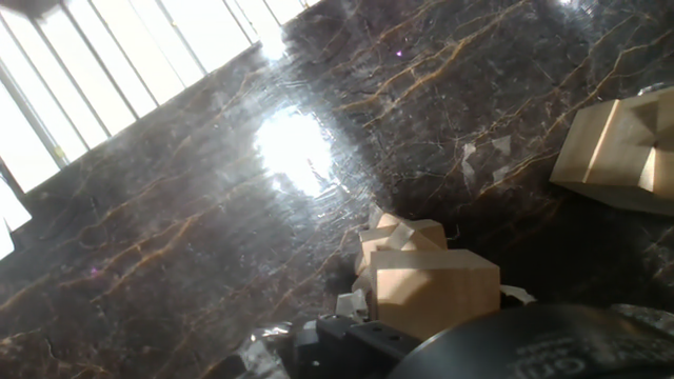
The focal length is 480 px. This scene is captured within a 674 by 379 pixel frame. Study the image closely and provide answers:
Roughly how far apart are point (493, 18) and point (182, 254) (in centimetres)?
30.9

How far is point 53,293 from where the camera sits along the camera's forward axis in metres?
0.381

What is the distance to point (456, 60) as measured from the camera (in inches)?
14.90

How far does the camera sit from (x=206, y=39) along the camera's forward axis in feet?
1.242

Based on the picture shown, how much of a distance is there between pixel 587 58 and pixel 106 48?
380mm

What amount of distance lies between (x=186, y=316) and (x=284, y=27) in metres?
0.242

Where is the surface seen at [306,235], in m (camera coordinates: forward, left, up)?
(0.382, 0.030, -0.034)

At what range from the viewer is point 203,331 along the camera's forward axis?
383 millimetres

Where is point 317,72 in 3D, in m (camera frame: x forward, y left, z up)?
(0.378, 0.021, 0.096)

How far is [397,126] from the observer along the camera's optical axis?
379mm

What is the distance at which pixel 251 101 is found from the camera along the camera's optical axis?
14.90 inches

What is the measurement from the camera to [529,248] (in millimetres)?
383

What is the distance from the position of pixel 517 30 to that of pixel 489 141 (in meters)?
0.090

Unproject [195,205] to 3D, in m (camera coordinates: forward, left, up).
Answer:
(0.380, 0.118, -0.010)

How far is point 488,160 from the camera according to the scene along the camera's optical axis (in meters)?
0.381

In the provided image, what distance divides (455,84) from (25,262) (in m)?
0.370

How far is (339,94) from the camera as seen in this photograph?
378 mm

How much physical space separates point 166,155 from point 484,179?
254mm
